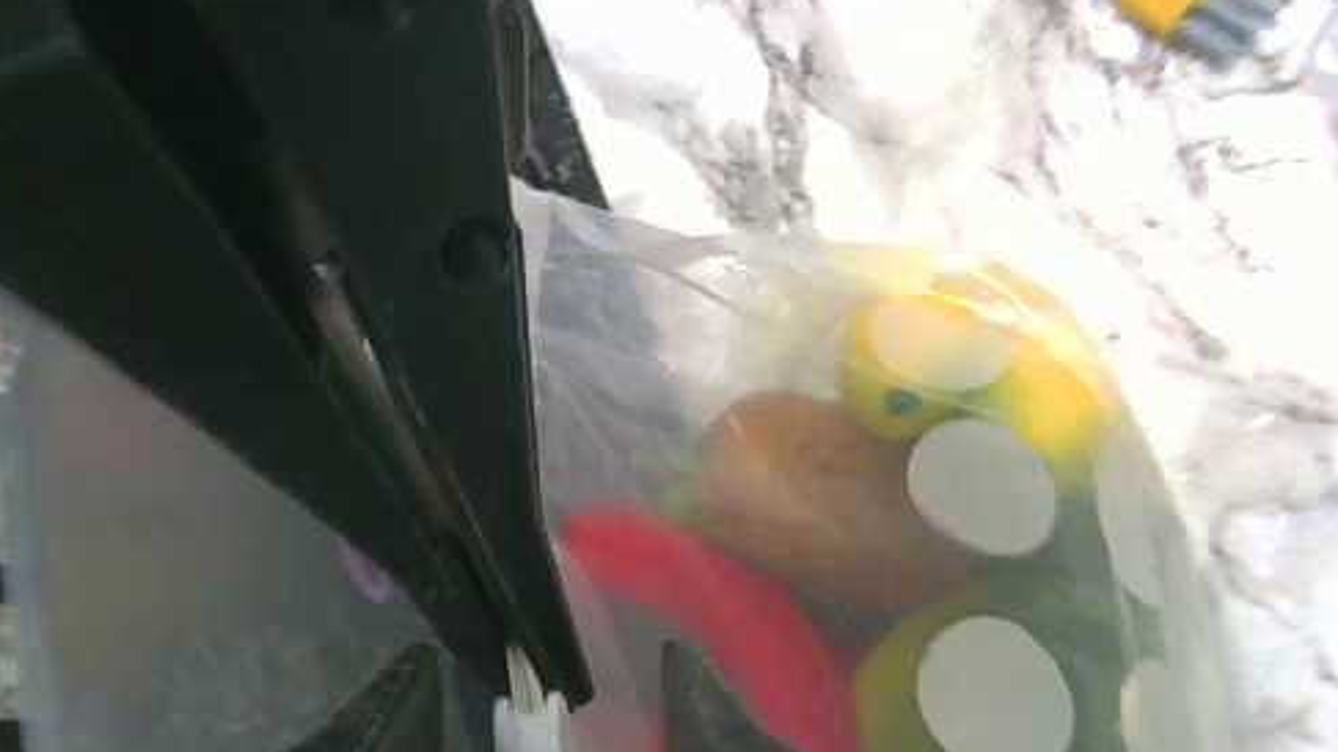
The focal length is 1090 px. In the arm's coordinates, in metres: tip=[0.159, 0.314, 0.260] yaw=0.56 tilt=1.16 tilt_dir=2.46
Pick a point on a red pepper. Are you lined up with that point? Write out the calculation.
Red pepper: at (642, 557)
Where the gripper would land, going straight down: (555, 663)
Offset right in the image ≈ -0.017 m, ignoring height (the point only appears right of the landing spot because of the viewpoint)
Offset up in the image ≈ 0.021 m
Image right, in the arm's axes = (cos(yaw), sin(yaw)) = (cos(0.56), sin(0.56)) = (0.847, 0.531)
Image up, in the arm's axes = (-sin(yaw), cos(yaw)) = (-0.531, 0.847)
Move = offset right × image right + offset up × image up = -0.017 × (0.847, 0.531) + 0.021 × (-0.531, 0.847) = (-0.026, 0.009) m
New position = tip + move = (0.159, 0.314) + (-0.026, 0.009) = (0.133, 0.323) m
Distance to move = √((-0.026)² + 0.009²) = 0.028 m
Lined up (within 0.02 m)? 0.028 ≥ 0.02, so no
